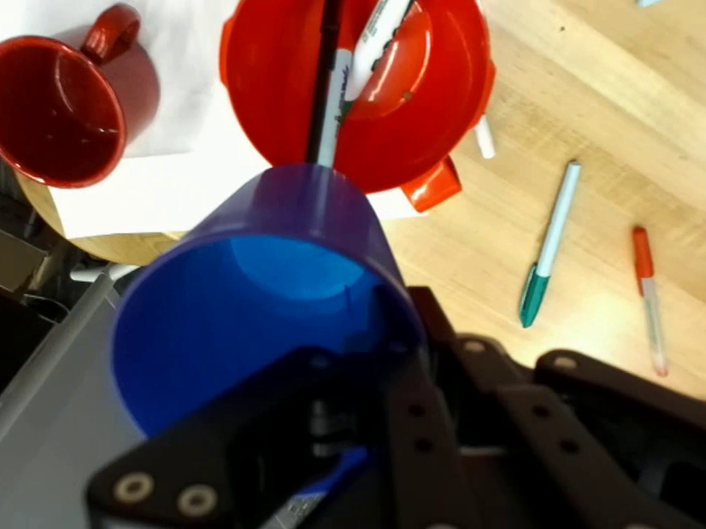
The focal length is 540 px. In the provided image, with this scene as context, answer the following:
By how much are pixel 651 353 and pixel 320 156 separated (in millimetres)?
344

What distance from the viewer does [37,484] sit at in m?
1.019

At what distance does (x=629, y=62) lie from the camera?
354 millimetres

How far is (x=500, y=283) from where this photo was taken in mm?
446

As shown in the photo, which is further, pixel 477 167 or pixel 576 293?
pixel 576 293

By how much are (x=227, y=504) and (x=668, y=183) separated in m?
0.404

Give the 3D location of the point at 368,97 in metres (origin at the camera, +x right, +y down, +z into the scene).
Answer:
(0.010, -0.112, 0.363)

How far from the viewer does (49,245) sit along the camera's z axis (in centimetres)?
149.9

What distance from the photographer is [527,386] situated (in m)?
0.109

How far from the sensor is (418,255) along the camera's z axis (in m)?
0.436

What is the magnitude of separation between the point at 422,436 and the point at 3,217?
5.631 ft

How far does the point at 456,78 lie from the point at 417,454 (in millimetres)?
274

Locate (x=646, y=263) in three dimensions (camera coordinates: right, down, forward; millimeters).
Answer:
(215, -1, 418)

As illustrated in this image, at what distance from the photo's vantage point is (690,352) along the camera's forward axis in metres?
0.472

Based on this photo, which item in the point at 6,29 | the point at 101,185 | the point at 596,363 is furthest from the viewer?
the point at 101,185

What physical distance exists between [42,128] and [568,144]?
0.355m

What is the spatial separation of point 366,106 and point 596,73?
0.482 feet

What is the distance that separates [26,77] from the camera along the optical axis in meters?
0.323

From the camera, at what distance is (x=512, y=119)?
376 millimetres

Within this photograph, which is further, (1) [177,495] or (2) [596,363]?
(2) [596,363]

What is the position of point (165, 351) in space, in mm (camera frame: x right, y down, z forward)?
(-55, 25, 154)

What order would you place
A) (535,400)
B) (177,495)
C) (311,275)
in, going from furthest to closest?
(311,275) → (535,400) → (177,495)

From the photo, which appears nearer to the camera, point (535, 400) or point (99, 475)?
point (99, 475)
